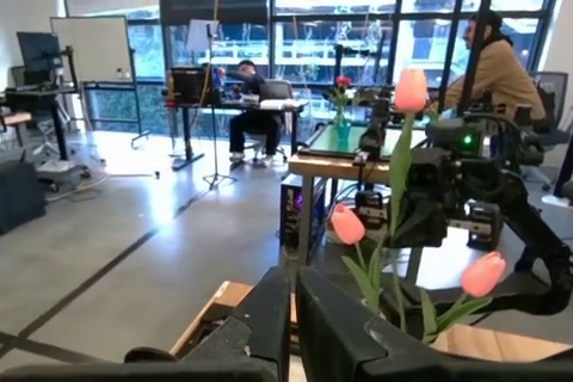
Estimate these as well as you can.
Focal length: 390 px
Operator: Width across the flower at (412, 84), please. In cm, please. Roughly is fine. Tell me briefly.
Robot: Looks like 3 cm.
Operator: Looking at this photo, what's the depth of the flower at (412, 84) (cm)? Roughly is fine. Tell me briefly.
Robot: I'd estimate 40 cm.
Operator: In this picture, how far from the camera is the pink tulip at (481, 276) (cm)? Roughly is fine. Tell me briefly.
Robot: It's about 37 cm away.
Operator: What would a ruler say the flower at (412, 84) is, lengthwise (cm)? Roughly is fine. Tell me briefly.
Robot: 5 cm, roughly.
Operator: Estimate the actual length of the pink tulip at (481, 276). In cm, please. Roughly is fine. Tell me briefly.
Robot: Roughly 5 cm at its longest.
